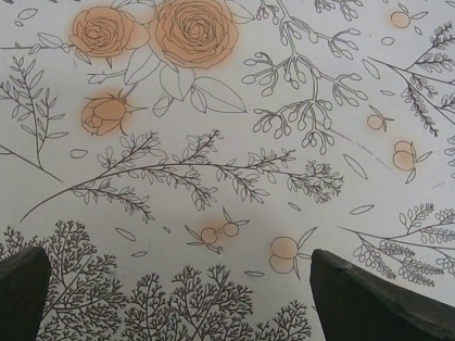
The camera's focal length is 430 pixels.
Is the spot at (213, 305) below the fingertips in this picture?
yes
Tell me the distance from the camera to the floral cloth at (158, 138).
~7.1 inches
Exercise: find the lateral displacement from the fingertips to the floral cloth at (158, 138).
0.3 inches left
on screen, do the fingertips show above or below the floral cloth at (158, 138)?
below
